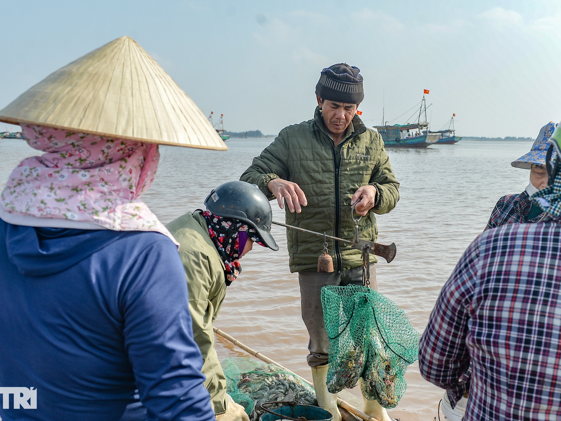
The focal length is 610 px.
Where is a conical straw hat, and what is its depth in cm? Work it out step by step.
Pixel: (115, 101)
Edge pixels: (18, 97), (213, 127)
Size in pixels = √((213 - 18)² + (127 - 97)²) = 197 px
True size ≈ 38.7 cm
Distance from the camera = focal length × true size / size in pixels = 610 × 38.7 / 197 = 119.8 cm
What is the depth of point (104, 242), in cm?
111.9
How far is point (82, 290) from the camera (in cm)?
110.1
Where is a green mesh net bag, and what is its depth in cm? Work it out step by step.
Pixel: (367, 342)
Edge pixels: (344, 286), (394, 405)
Size in pixels = √((394 - 344)² + (405 - 286)²) = 129 px
True size ≈ 50.8 cm
Distance from the camera = focal length × true size / size in pixels = 610 × 50.8 / 129 = 240.2 cm
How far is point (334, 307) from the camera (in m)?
2.409
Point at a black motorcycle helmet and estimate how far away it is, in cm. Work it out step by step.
Pixel: (243, 207)
Edge pixels: (215, 188), (277, 245)
Size in pixels = √((277 - 215)² + (245 - 188)²) = 84 px
True size ≈ 25.8 cm
Distance from the camera = focal length × true size / size in pixels = 610 × 25.8 / 84 = 187.4 cm
